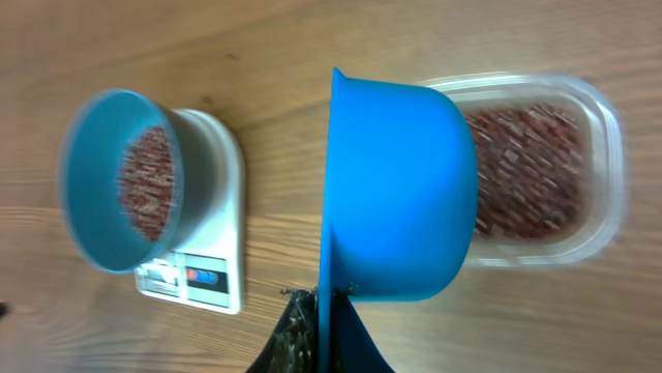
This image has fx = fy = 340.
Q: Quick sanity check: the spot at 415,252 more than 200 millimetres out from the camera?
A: Nope.
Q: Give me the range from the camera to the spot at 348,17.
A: 32.4 centimetres.
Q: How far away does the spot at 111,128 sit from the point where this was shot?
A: 34.9 centimetres.
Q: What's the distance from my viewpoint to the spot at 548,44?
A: 25.5 centimetres.
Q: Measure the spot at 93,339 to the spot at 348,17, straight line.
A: 54.5 centimetres.
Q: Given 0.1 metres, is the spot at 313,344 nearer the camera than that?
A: Yep.
